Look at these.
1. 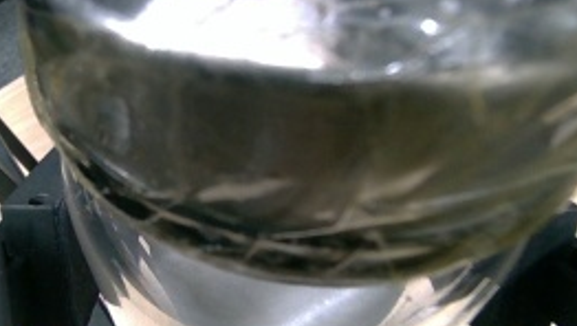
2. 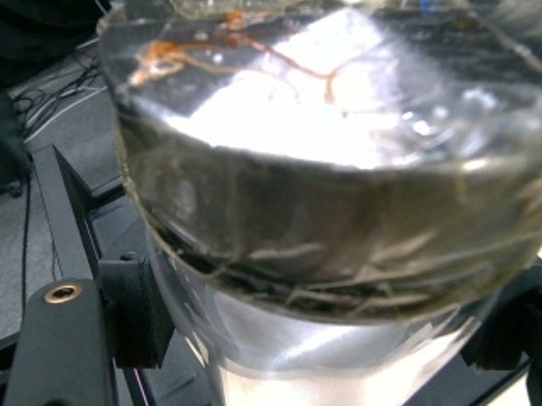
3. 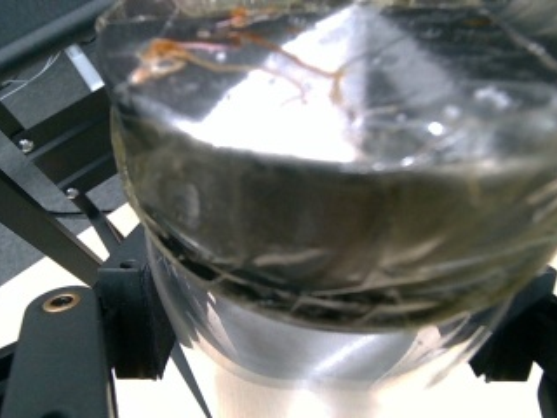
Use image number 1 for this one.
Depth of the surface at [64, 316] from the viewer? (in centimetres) 7.6
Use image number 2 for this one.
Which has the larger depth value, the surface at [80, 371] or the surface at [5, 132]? surface at [5, 132]
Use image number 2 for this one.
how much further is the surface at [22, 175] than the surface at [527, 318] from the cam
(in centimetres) 140.1
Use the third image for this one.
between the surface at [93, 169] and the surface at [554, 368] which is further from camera surface at [93, 169]
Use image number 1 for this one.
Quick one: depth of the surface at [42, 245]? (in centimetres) 7.1
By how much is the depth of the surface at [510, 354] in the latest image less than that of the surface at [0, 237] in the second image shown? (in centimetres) 126.2
